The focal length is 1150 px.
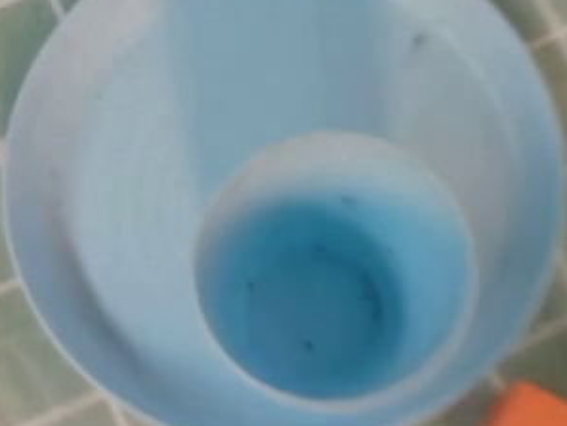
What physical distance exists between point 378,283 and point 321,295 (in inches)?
0.81

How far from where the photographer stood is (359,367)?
15.63 inches

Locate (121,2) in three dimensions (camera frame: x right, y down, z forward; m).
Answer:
(-0.058, -0.076, 0.417)

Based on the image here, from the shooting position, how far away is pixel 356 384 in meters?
0.395

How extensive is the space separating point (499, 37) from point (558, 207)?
6.8 centimetres

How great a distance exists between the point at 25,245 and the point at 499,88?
0.181 metres

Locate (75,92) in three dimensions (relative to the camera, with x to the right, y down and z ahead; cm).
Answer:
(-7.4, -4.3, 41.2)

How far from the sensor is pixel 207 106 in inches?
16.65

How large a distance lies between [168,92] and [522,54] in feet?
0.435

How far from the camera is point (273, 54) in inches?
16.85

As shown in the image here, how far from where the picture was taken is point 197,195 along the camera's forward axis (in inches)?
16.37

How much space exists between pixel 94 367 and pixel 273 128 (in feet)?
0.351

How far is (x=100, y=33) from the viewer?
41.5 centimetres

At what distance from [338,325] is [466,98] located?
3.90 inches

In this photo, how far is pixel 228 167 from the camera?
419 millimetres

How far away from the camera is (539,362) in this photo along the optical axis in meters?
0.413

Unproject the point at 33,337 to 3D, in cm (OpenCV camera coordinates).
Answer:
(-8.7, 4.3, 40.3)

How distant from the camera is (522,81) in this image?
430 mm
